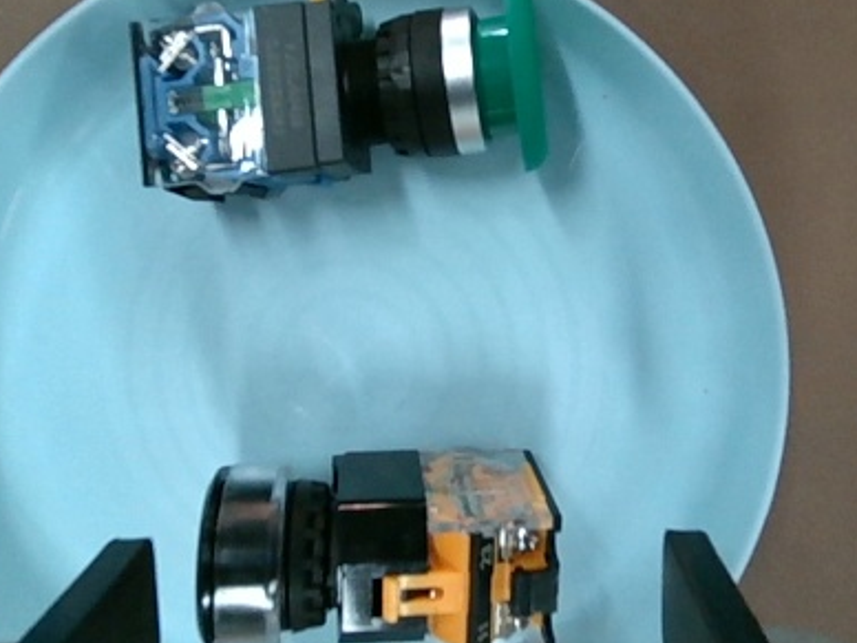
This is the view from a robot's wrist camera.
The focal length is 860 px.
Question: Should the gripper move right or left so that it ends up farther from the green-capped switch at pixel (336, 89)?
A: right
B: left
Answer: A

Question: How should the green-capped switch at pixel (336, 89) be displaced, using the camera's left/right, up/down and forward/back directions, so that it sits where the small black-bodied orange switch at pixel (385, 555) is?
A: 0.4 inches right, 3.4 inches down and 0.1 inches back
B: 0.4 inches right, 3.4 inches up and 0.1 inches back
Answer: A

